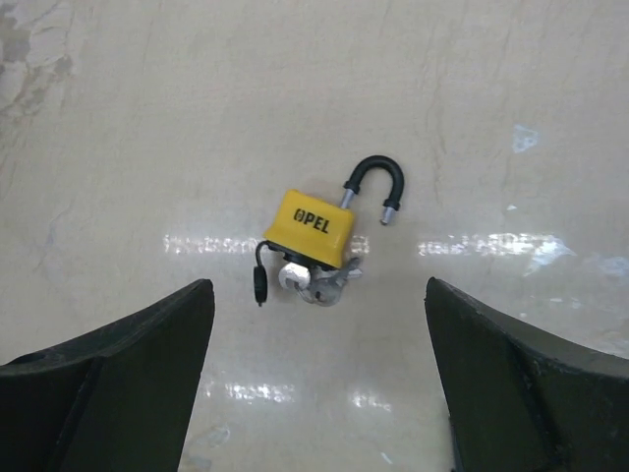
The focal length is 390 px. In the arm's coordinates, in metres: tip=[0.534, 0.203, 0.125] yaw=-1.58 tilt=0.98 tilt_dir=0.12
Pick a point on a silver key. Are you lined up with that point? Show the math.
Silver key: at (319, 280)
Spot straight below the gripper: (350, 284)
Offset right in the image ≈ -0.018 m
Offset up in the image ≈ 0.002 m
Image right, in the arm's axes = (cos(yaw), sin(yaw)) = (cos(-1.58), sin(-1.58)) = (-0.009, -1.000)
Image up, in the arm's axes = (-sin(yaw), cos(yaw)) = (1.000, -0.009)
Move = offset right · image right + offset up · image up = -0.018 · (-0.009, -1.000) + 0.002 · (1.000, -0.009) = (0.002, 0.018) m
Target = tip + move = (0.534, 0.203) + (0.002, 0.018) = (0.536, 0.221) m
Distance to move = √(0.002² + 0.018²) = 0.018 m
Lined up (within 0.02 m)? 0.018 < 0.02, so yes
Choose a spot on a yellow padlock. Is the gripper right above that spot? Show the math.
Yellow padlock: at (313, 229)
Spot straight below the gripper: (350, 284)
Offset right in the image ≈ -0.018 m
Offset up in the image ≈ 0.032 m
Image right, in the arm's axes = (cos(yaw), sin(yaw)) = (cos(-1.58), sin(-1.58)) = (-0.009, -1.000)
Image up, in the arm's axes = (-sin(yaw), cos(yaw)) = (1.000, -0.009)
Move = offset right · image right + offset up · image up = -0.018 · (-0.009, -1.000) + 0.032 · (1.000, -0.009) = (0.032, 0.018) m
Target = tip + move = (0.534, 0.203) + (0.032, 0.018) = (0.566, 0.221) m
Distance to move = √(0.032² + 0.018²) = 0.037 m
Lined up (within 0.02 m)? 0.037 ≥ 0.02, so no
